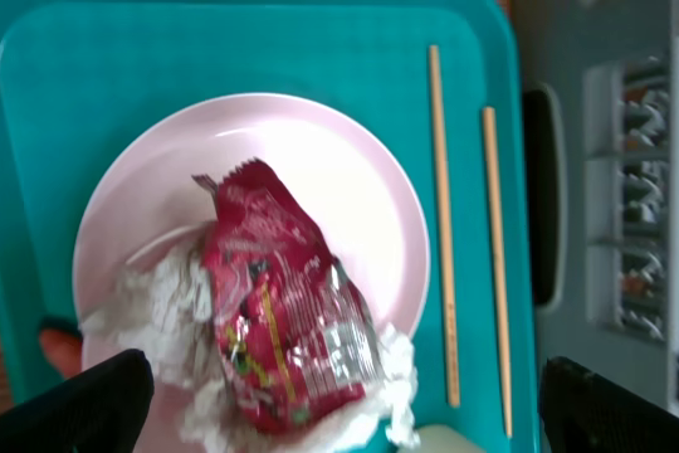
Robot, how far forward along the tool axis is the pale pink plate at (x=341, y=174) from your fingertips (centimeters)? 15.6 cm.
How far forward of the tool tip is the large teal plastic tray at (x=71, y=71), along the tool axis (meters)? 0.141 m.
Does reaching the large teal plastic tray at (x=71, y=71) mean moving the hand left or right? Left.
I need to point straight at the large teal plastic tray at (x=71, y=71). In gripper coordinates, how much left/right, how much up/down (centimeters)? Left by 13.5 cm; up by 5.4 cm.
